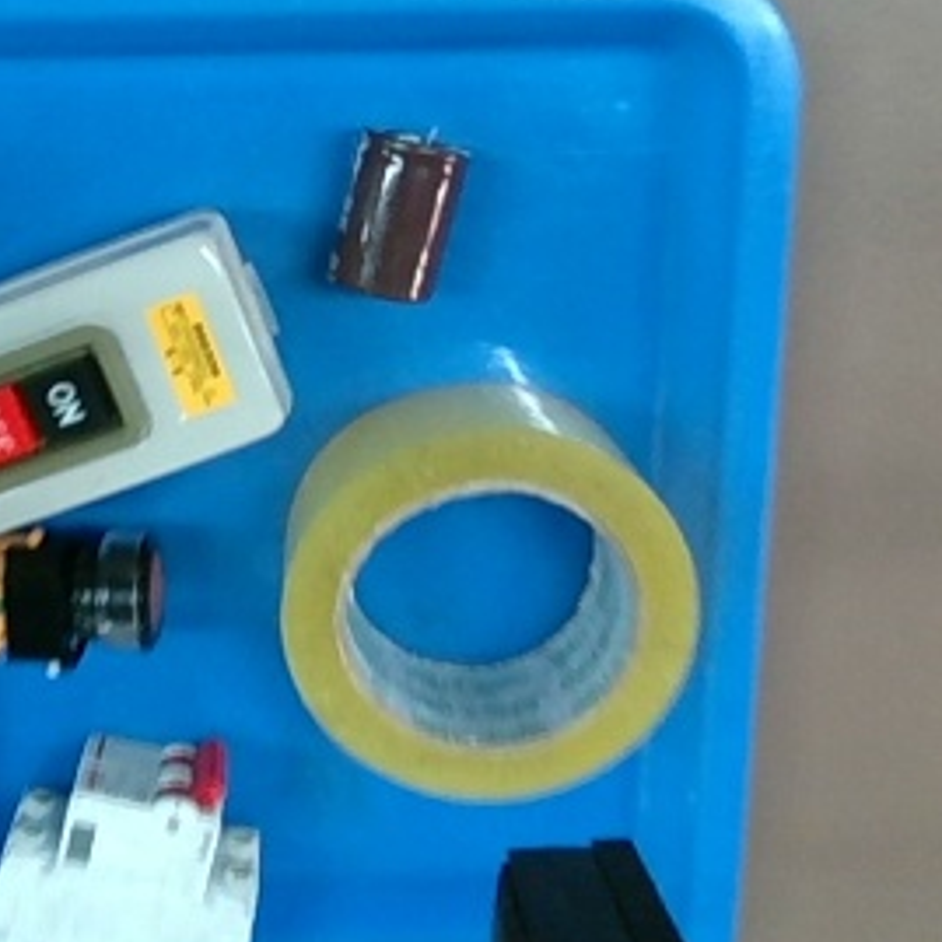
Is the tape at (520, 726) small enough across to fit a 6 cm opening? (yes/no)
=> No.
